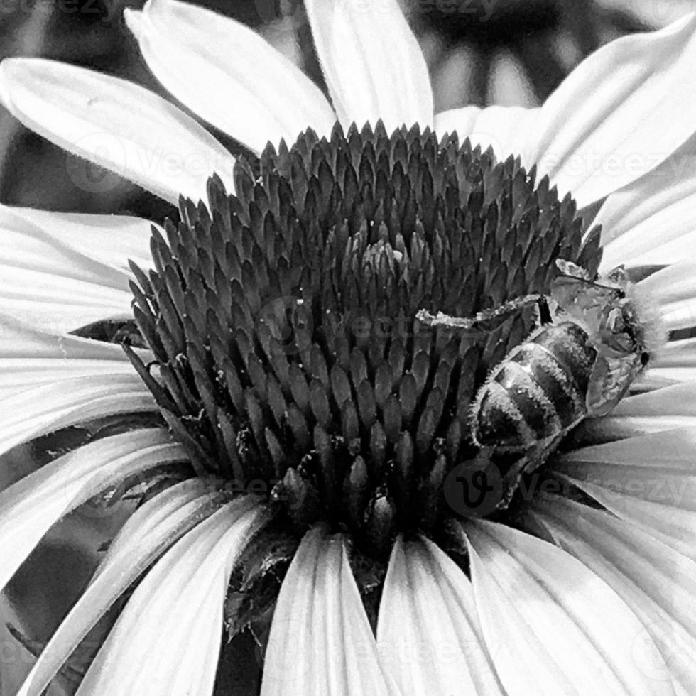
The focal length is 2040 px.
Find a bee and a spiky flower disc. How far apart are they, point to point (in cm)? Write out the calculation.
Bee: pixel (561, 363), depth ≈ 11.4 cm
Spiky flower disc: pixel (345, 314), depth ≈ 11.8 cm
Gap across the image ≈ 1.3 cm
Depth gap = 11.8 − 11.4 = 0.4 cm
Total distance = √(gap across the image² + depth gap²) = √(1.3² + 0.4²) = 1.4 cm
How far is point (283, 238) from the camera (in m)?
0.122
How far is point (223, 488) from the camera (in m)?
0.117
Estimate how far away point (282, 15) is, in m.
0.179
